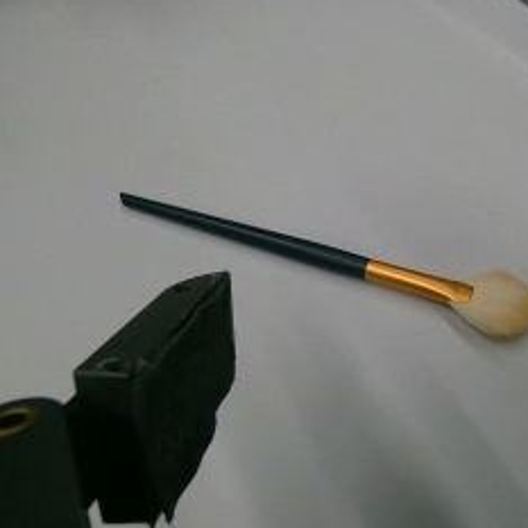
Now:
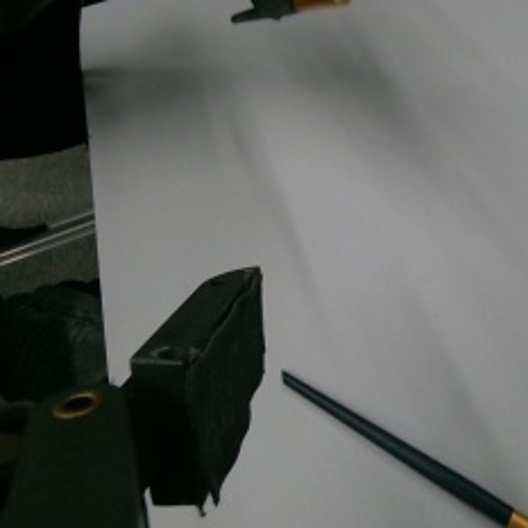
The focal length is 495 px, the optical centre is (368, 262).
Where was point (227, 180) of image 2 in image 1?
[60, 56]
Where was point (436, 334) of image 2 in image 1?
[289, 147]
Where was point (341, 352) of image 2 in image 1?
[189, 176]
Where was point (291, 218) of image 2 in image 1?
[133, 78]
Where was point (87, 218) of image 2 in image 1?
out of view
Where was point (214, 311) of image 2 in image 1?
on the gripper
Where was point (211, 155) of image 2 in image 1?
[42, 38]
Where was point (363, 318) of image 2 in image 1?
[213, 145]
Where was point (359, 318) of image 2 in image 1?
[208, 146]
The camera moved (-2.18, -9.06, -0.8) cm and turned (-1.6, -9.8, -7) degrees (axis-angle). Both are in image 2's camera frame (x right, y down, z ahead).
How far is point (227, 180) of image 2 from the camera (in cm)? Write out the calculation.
Same point in image 1: (60, 56)
Lens distortion: small
With the camera's turn undone = (60, 56) rotated by (1.6, 9.8, 7) degrees = (189, 28)
Shift in y = 28 - 180 = -152 px
Pixels from centre = 28 - 262 = -234 px
Depth = (focal length * move down - pixels from centre * move ahead) / shift = (495 * (-9.06) - (-234) * (-0.8)) / (-152) = (-4484.7 - 187.2) / (-152) = -4671.9 / (-152) = 30.7 cm
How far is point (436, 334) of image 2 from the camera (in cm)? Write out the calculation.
Same point in image 1: (289, 147)
Lens distortion: small
With the camera's turn undone = (289, 147) rotated by (1.6, 9.8, 7) degrees = (389, 130)
Shift in y = 130 - 334 = -204 px
Pixels from centre = 130 - 262 = -132 px
Depth = (focal length * move down - pixels from centre * move ahead) / shift = (495 * (-9.06) - (-132) * (-0.8)) / (-204) = (-4484.7 - 105.6) / (-204) = -4590.3 / (-204) = 22.5 cm
